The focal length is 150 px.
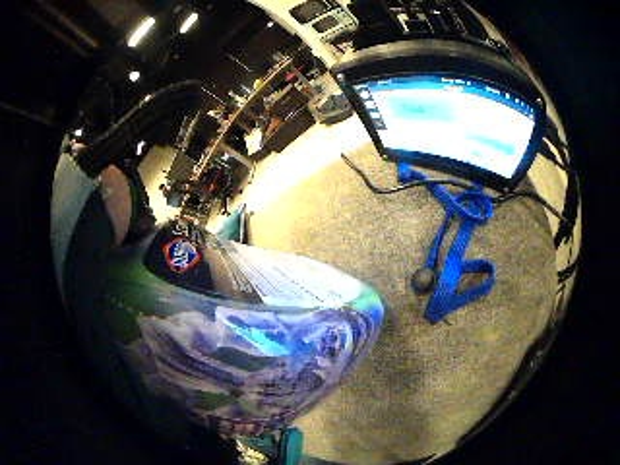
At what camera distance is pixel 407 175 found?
0.11 metres

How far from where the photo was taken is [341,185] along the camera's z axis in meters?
0.17

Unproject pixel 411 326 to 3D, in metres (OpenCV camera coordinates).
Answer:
(0.072, 0.077, 0.081)

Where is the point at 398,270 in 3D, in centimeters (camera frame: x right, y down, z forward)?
(6.6, 3.7, 10.3)

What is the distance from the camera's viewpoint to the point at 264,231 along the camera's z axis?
23.4 centimetres

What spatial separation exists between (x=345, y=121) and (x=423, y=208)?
1305mm

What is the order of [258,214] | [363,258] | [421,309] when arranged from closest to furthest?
[421,309] → [363,258] → [258,214]

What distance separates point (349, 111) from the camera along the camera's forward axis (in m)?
1.02

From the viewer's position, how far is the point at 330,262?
0.14m

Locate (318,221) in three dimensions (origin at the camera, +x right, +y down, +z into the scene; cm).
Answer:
(0.5, -0.2, 17.2)

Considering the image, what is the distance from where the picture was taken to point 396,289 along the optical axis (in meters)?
0.10

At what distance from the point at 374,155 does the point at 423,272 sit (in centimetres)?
12.8

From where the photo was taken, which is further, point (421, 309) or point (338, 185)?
point (338, 185)

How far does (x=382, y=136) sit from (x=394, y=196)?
0.06 meters

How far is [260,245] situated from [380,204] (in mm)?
187

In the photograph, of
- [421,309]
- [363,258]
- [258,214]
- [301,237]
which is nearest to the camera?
[421,309]

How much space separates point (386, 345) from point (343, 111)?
142.5cm

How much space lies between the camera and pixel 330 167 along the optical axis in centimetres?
18.6

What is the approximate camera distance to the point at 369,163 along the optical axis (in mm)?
151

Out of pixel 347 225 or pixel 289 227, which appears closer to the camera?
pixel 347 225

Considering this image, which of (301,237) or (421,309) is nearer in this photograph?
(421,309)

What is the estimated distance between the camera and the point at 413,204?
0.358ft

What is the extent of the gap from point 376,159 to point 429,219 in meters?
0.09
